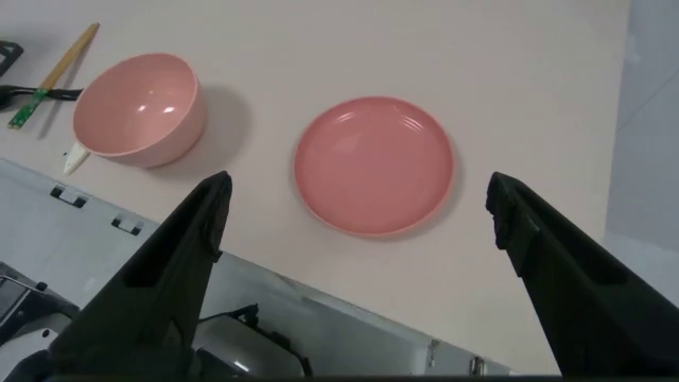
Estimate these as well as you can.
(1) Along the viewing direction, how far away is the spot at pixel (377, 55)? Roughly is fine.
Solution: ~45 cm
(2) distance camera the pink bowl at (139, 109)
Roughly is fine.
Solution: ~44 cm
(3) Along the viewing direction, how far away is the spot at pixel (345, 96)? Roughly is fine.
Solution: ~43 cm
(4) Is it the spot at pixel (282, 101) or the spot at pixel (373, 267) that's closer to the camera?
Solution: the spot at pixel (373, 267)
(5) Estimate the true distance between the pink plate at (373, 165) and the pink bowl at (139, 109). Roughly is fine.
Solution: ~31 cm
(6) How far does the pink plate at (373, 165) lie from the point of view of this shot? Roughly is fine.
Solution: ~39 cm
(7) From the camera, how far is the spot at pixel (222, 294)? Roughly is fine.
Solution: ~113 cm
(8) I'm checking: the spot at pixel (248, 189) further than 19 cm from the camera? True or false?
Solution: true
